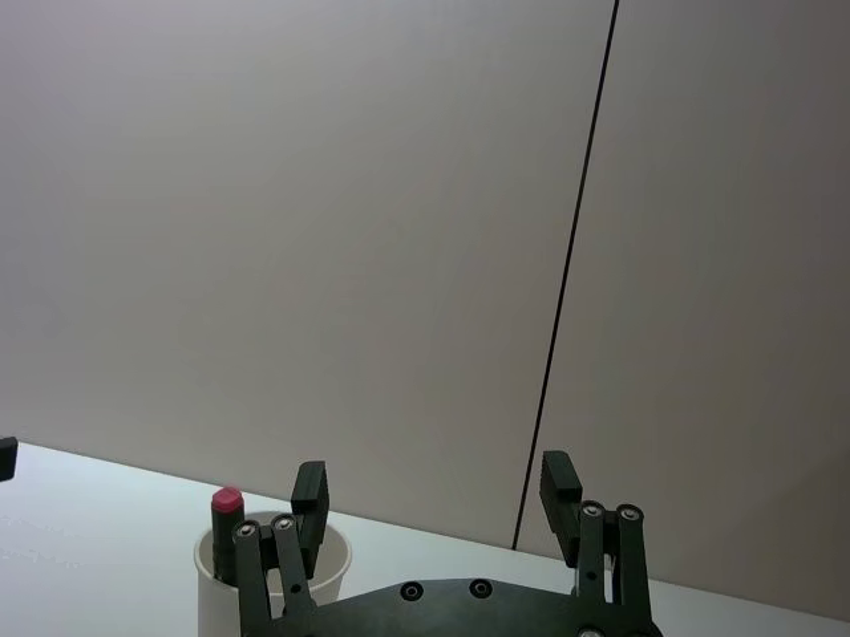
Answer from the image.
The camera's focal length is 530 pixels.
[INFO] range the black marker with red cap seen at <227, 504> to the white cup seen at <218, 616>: 6 cm
